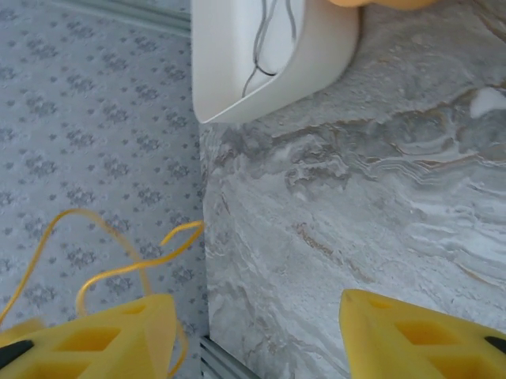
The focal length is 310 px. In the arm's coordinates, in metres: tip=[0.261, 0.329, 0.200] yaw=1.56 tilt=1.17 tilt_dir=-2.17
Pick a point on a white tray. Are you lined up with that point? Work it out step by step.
White tray: at (306, 65)
Where the gripper would land if it went straight down: right of the picture
Error right in the picture ~ -0.118 m
Error up in the picture ~ 0.155 m
Picture right, in the arm's axes = (cos(yaw), sin(yaw)) = (cos(1.56), sin(1.56)) = (0.011, 1.000)
Picture up, in the arm's axes = (-sin(yaw), cos(yaw)) = (-1.000, 0.011)
Move = error right * picture right + error up * picture up = -0.118 * (0.011, 1.000) + 0.155 * (-1.000, 0.011) = (-0.156, -0.116) m
Goal = tip + move = (0.261, 0.329) + (-0.156, -0.116) = (0.105, 0.213) m
Distance to move = sqrt((-0.156)**2 + (-0.116)**2) = 0.194 m
Lined up (within 0.02 m)? 0.194 >= 0.02, so no
